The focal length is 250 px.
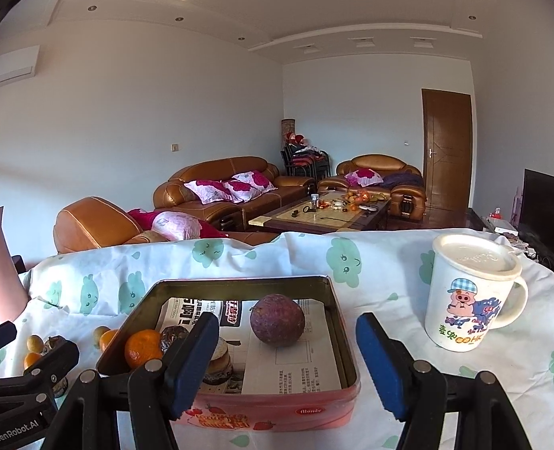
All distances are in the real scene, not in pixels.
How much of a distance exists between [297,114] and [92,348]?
482.1 cm

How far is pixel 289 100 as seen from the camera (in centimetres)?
439.7

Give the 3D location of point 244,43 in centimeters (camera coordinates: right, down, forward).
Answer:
(-55.1, -300.2, 319.9)

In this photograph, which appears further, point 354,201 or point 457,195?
point 457,195

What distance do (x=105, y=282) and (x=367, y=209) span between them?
1.90 m

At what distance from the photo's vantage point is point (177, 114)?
2634mm

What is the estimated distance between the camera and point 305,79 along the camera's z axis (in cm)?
411.9

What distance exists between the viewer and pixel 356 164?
149.33 inches

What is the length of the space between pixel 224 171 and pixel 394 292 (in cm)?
301.0

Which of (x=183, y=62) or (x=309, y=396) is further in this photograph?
(x=183, y=62)

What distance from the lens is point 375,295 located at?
269mm

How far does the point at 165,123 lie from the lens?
252.1 cm

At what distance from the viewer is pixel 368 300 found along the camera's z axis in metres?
0.27

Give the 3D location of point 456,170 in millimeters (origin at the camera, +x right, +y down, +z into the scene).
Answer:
(3052, -1039, 3320)

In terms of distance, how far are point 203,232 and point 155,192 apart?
145.6 cm

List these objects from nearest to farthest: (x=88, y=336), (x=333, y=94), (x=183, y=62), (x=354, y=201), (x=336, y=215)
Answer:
(x=88, y=336) → (x=336, y=215) → (x=354, y=201) → (x=183, y=62) → (x=333, y=94)

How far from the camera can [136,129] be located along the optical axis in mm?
2217
